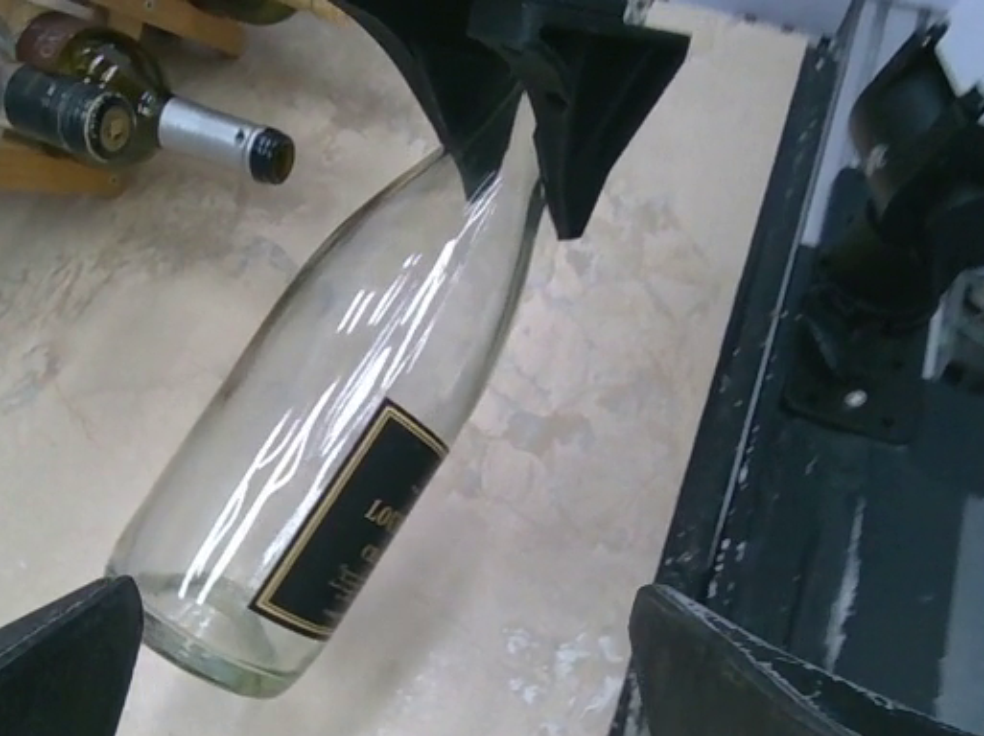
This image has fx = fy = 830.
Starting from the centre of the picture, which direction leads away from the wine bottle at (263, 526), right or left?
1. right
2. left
1
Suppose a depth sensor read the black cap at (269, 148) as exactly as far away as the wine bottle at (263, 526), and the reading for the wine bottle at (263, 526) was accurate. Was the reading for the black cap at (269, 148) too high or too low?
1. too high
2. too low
2
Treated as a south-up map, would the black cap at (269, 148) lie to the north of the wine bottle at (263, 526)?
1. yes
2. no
2
